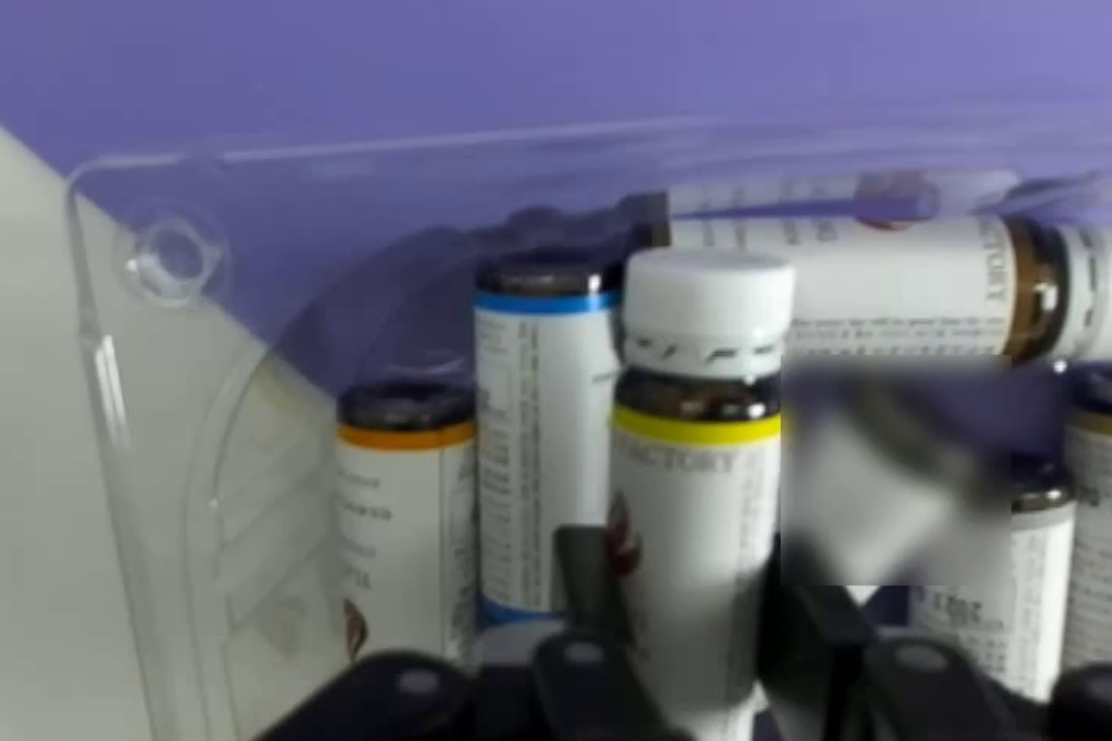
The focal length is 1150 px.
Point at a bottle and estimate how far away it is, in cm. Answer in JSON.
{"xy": [696, 454], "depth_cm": 15.1}
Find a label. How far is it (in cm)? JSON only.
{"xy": [548, 365], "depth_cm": 17.4}
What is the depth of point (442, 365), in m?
0.20
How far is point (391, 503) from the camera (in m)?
0.19
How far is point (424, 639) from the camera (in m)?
0.20
